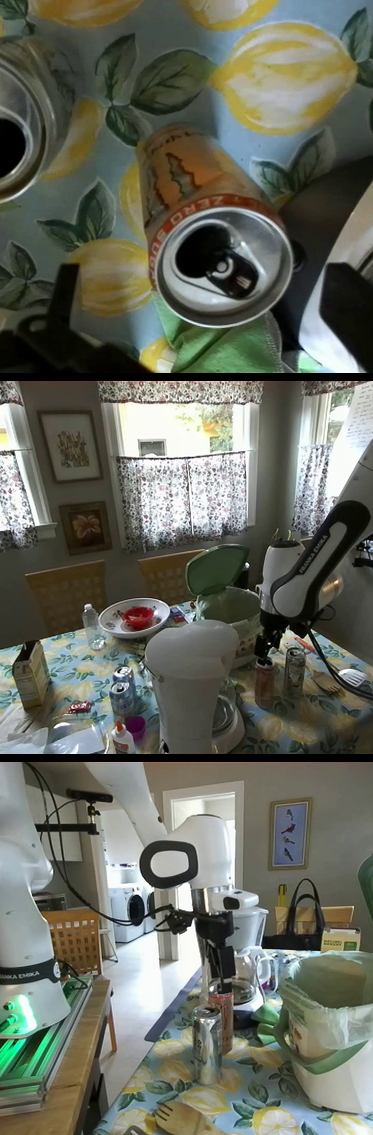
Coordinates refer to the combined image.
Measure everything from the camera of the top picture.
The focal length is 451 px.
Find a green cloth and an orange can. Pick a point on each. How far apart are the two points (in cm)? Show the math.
Green cloth: at (227, 352), depth ≈ 32.8 cm
Orange can: at (208, 215), depth ≈ 16.9 cm
Difference across the image ≈ 10.7 cm
Depth difference = 32.8 − 16.9 = 15.9 cm
Total distance = √(difference across the image² + depth difference²) = √(10.7² + 15.9²) = 19.2 cm
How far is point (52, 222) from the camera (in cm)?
33.2
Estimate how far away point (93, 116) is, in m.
0.301
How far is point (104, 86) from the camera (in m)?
0.293
